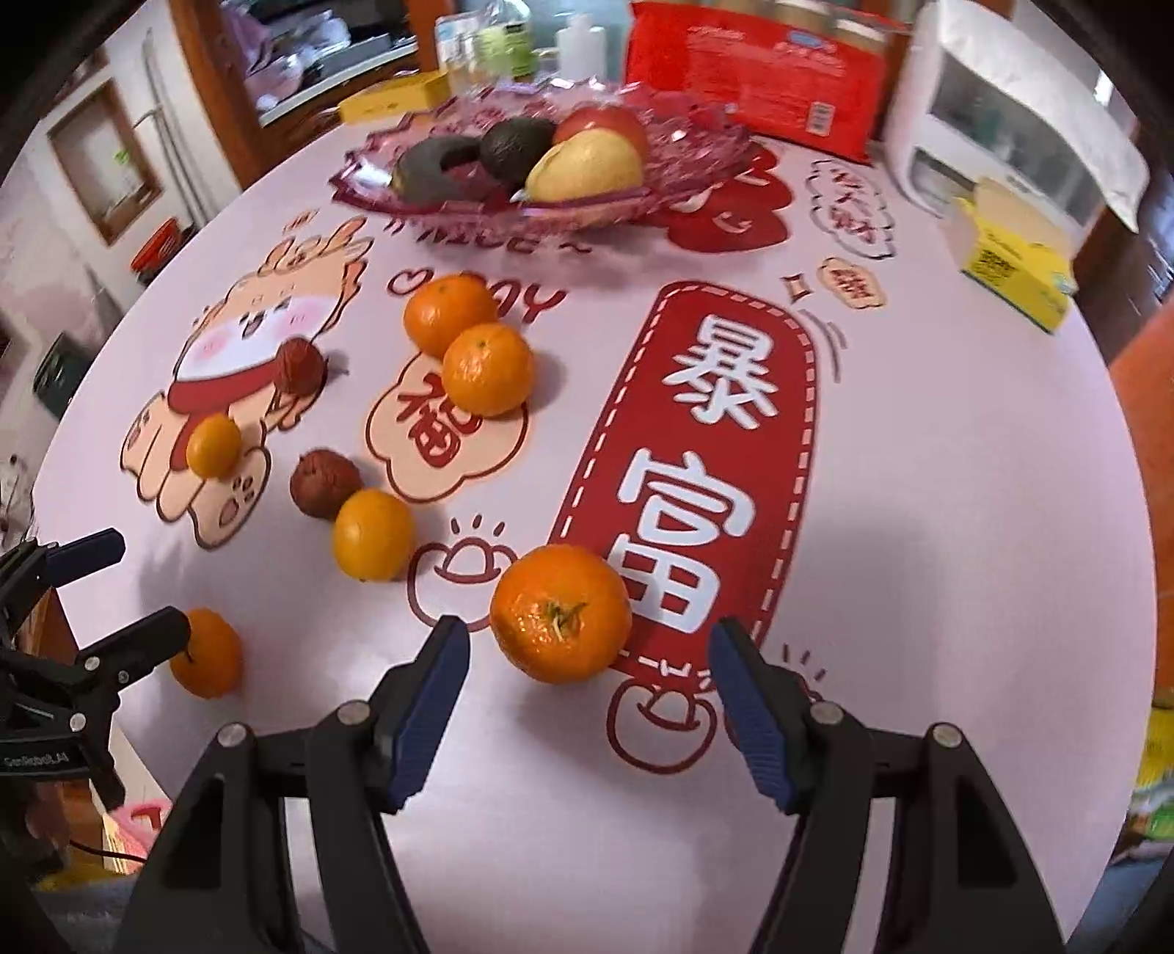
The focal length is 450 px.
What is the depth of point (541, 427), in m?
0.192
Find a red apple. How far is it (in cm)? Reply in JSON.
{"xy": [621, 120], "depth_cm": 21.7}
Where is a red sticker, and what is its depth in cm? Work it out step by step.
Location: (690, 478)
Edge pixels: (572, 482), (787, 568)
Apparent size = √((787 − 572)² + (568 − 482)²) = 232 px
Physical size ≈ 9.4 cm
Distance from the camera = focal length × physical size ÷ apparent size = 450 × 9.4 ÷ 232 = 18.2 cm
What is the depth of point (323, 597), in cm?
16.3
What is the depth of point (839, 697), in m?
0.144
